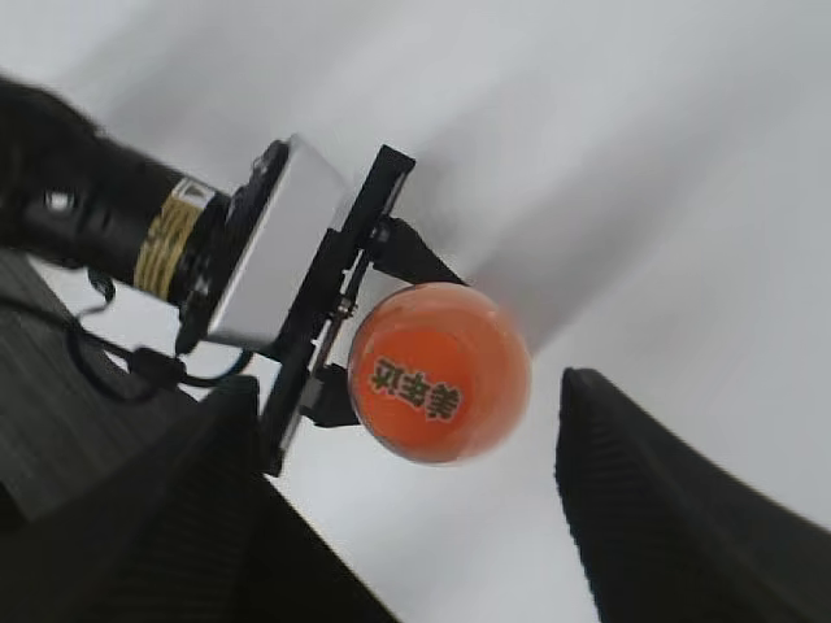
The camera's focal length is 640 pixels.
What is the current distance between the fingertips and the cap seen at (440, 374)?
Answer:
approximately 3.0 centimeters
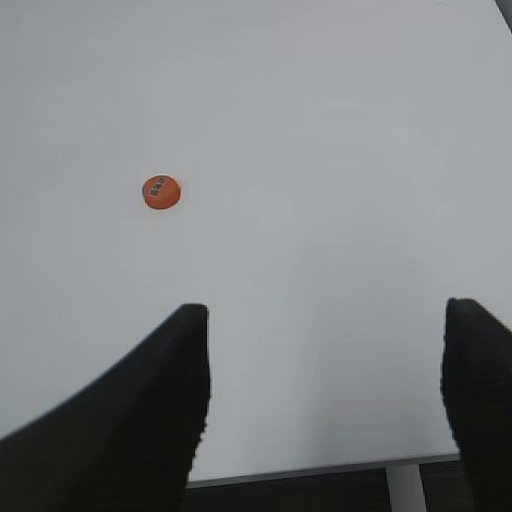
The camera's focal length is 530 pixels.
What is the current distance between the fingertips and the white leg seen at (402, 485)?
Answer:
approximately 29.1 centimeters
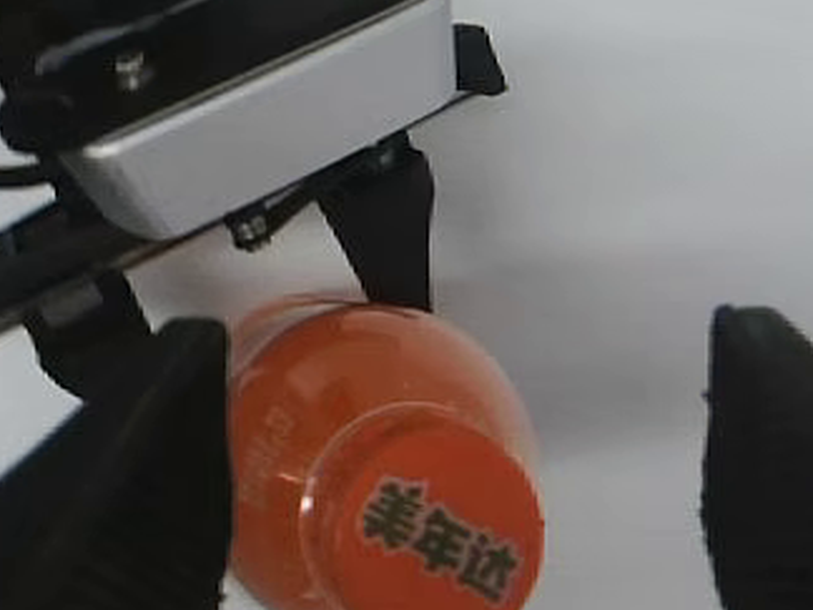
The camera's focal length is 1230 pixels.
What is the current distance between the fingertips and the cap seen at (440, 530)?
Answer:
approximately 4.6 centimeters
